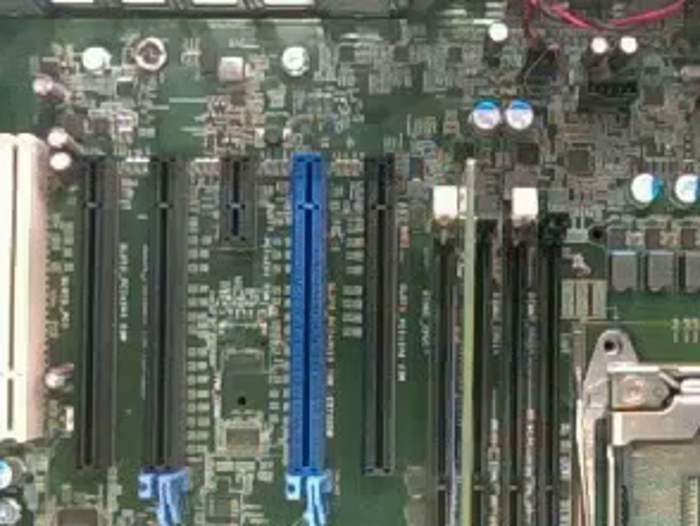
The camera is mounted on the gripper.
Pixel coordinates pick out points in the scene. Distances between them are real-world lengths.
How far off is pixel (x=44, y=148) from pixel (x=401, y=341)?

around 118 millimeters

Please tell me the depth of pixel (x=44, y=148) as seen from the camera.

around 280 millimeters

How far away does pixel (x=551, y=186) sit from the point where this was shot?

around 273 millimeters

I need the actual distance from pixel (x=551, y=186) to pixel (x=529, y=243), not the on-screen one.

around 18 millimeters

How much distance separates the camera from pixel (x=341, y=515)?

around 270 millimeters

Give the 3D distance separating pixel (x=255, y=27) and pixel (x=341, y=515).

around 146 millimeters

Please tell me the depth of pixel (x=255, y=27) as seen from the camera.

around 284 millimeters

